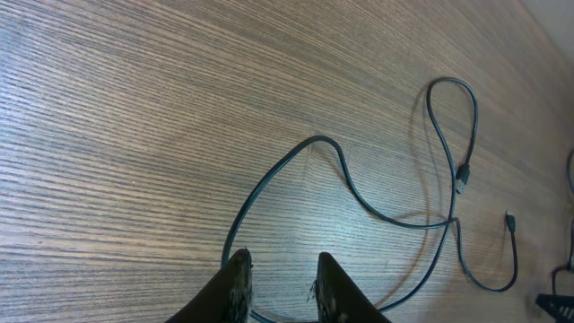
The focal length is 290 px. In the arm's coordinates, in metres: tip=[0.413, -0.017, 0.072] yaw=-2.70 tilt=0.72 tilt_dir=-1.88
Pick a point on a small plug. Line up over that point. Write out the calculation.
Small plug: at (463, 173)
Spot straight below the gripper: (208, 225)
Offset right in the image ≈ 0.274 m
Offset up in the image ≈ 0.034 m
Image right, in the arm's axes = (cos(yaw), sin(yaw)) = (cos(-2.70), sin(-2.70)) = (-0.904, -0.427)
Image up, in the arm's axes = (-sin(yaw), cos(yaw)) = (0.427, -0.904)
Move = offset right × image right + offset up × image up = 0.274 × (-0.904, -0.427) + 0.034 × (0.427, -0.904) = (-0.233, -0.148) m
Target = tip + move = (0.413, -0.017) + (-0.233, -0.148) = (0.180, -0.165) m
Length of the move = √((-0.233)² + (-0.148)²) = 0.276 m
Lined up to begin with (within 0.02 m)? 0.276 ≥ 0.02, so no
